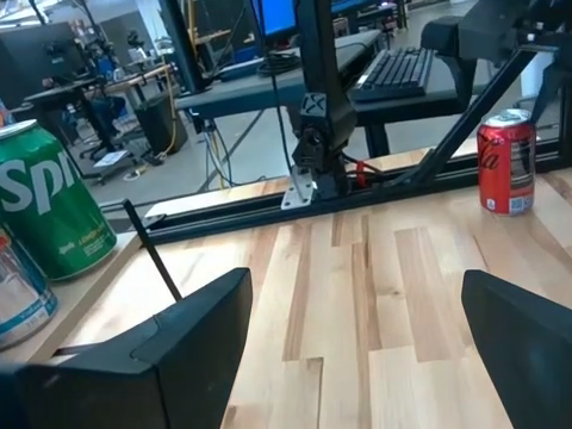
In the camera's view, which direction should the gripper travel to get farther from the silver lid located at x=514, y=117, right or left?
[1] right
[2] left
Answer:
[2]
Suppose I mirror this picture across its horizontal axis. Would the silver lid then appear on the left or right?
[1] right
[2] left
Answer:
[1]
